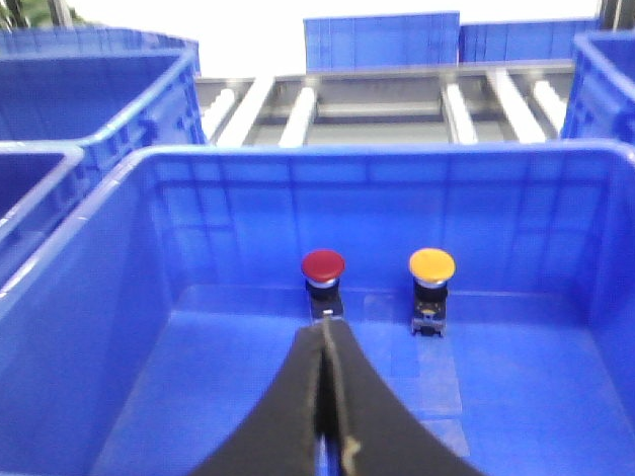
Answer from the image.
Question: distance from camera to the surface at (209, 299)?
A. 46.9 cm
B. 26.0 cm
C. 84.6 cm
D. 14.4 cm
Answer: A. 46.9 cm

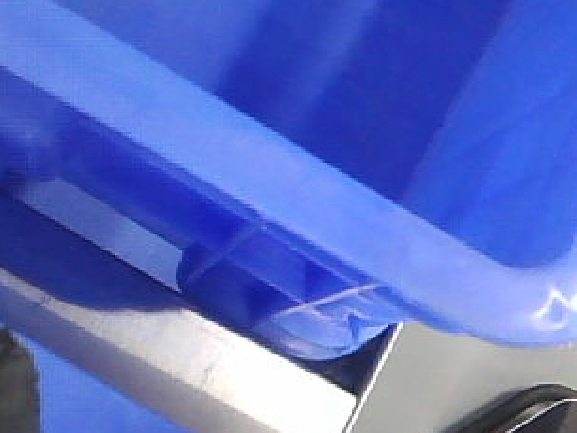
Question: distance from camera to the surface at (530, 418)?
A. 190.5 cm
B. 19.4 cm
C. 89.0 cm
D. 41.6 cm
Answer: C. 89.0 cm

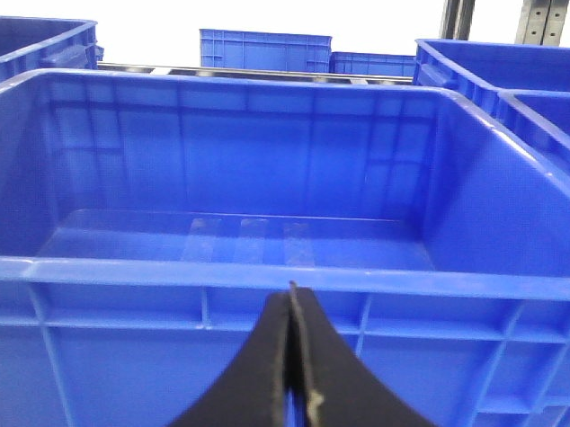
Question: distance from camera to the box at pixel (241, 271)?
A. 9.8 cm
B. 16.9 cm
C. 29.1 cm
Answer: B. 16.9 cm

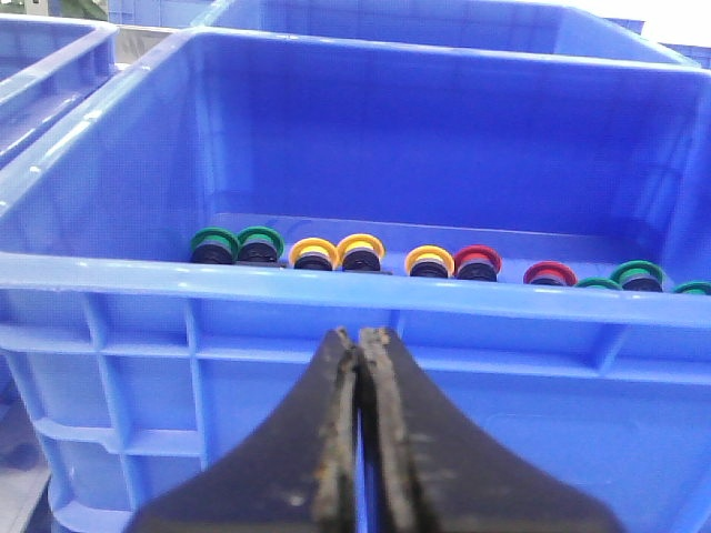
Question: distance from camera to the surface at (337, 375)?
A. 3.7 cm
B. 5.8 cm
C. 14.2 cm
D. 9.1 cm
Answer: D. 9.1 cm

